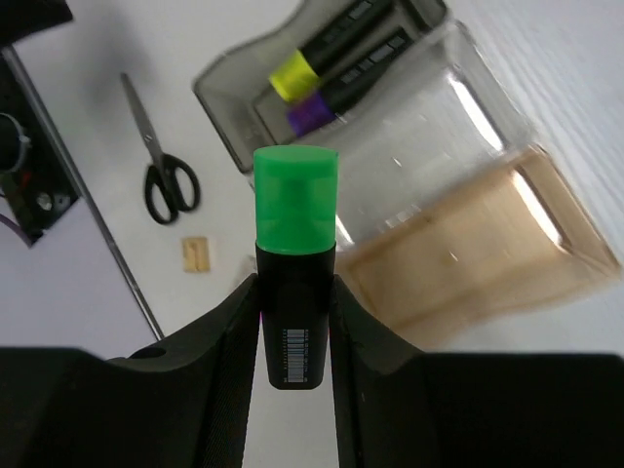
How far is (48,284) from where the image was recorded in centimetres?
45.9

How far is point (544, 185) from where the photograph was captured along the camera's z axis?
0.250 meters

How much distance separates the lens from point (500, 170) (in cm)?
26.2

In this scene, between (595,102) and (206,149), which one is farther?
(206,149)

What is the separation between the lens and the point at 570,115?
0.797ft

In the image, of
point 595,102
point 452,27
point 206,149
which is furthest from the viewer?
point 206,149

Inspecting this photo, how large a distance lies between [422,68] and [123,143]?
29.6 centimetres

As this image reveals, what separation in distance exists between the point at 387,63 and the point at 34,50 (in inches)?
15.86

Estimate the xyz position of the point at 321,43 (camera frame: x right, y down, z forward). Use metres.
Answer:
(0.007, -0.145, 0.281)

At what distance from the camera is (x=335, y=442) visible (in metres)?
0.084

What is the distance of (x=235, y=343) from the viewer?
89 millimetres

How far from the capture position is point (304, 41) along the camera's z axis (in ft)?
0.950

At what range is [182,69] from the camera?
1.145 feet

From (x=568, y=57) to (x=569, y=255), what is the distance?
128mm

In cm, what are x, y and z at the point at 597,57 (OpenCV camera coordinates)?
(17.7, -11.3, 23.4)

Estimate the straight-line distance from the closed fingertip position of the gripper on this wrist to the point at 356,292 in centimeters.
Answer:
17.1

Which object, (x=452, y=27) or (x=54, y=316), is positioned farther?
(x=54, y=316)

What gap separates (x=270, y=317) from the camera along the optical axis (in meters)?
0.136

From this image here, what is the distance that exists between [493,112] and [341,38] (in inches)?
4.73

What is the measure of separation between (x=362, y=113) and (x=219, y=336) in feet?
0.807

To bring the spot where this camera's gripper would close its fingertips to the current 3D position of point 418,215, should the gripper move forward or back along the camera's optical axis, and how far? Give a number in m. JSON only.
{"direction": "forward", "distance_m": 0.138}

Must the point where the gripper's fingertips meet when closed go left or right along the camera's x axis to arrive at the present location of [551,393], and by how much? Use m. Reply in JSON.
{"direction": "right", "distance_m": 0.026}

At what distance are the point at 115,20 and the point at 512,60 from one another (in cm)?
36.1

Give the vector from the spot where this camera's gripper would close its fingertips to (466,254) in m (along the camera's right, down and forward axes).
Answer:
(0.119, -0.006, 0.128)

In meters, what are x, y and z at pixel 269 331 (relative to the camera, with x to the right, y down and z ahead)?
(-0.016, 0.034, 0.140)

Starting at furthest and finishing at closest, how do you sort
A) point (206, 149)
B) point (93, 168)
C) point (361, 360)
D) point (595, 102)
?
point (93, 168) → point (206, 149) → point (595, 102) → point (361, 360)
